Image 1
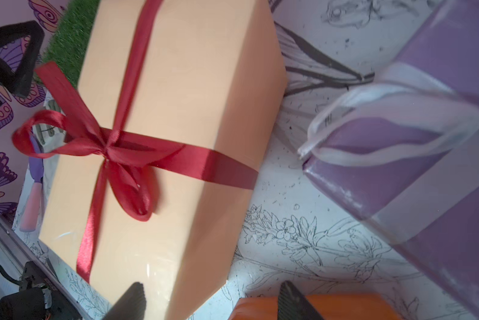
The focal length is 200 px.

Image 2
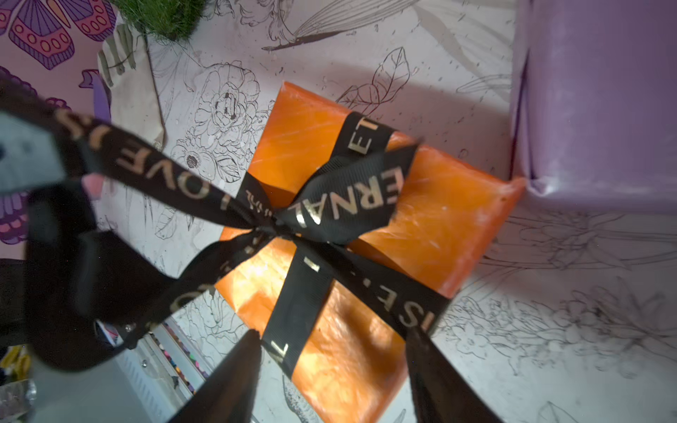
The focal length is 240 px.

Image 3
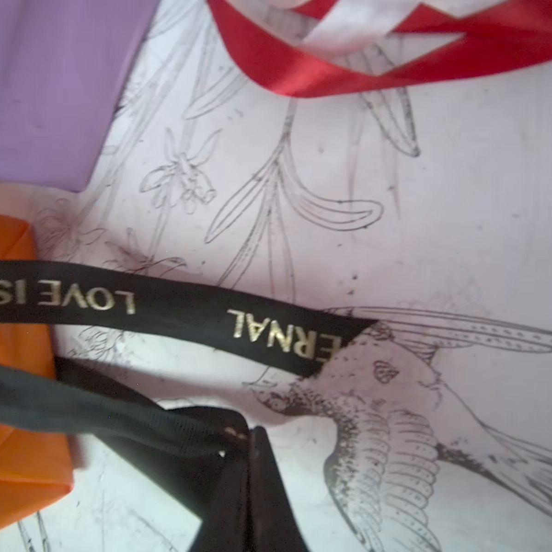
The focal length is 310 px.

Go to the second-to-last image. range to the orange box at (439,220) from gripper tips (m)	0.063
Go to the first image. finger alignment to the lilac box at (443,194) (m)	right: 0.136, up: 0.026
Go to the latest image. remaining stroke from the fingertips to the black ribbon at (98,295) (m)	0.051
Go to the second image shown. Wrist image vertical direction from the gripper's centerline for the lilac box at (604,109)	up
